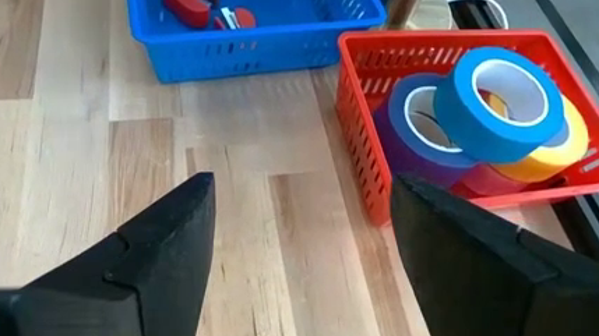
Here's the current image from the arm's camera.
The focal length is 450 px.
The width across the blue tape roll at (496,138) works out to 5.6 centimetres.
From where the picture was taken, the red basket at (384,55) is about 28.3 centimetres away.
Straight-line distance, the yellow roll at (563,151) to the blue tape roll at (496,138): 6.1 centimetres.
